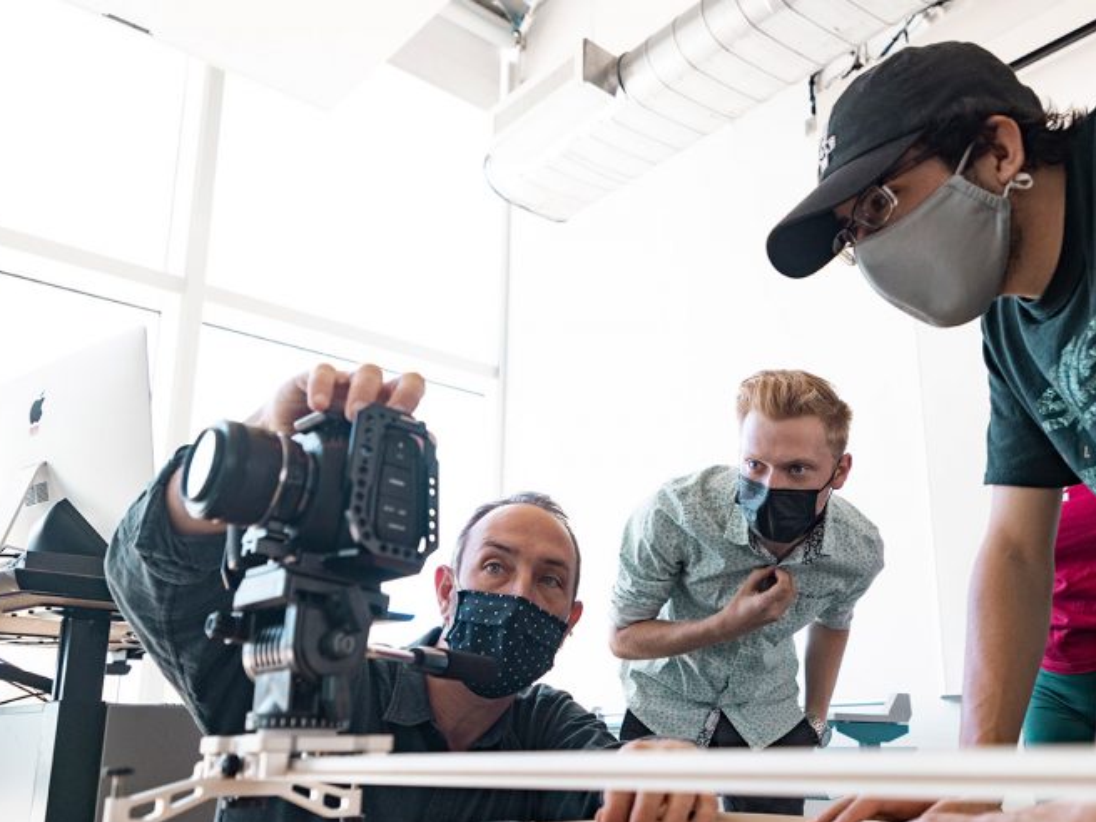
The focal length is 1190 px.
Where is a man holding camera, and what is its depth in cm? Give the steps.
Pixel: (396, 695)
Opposite edges: (126, 515), (712, 811)
Apparent span = √((712 − 126)² + (811 − 515)²) = 657 px
True span ≈ 78.1 cm
Depth = focal length × true span ÷ apparent span = 1190 × 78.1 ÷ 657 = 141.5 cm
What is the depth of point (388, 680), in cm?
155.5
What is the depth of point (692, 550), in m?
2.18
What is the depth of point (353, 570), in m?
1.00
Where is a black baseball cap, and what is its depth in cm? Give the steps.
Pixel: (891, 132)
Opposite edges: (767, 249), (984, 49)
Apparent span = √((984 − 767)² + (249 − 49)²) = 295 px
True span ≈ 29.3 cm
Depth = focal length × true span ÷ apparent span = 1190 × 29.3 ÷ 295 = 118.2 cm
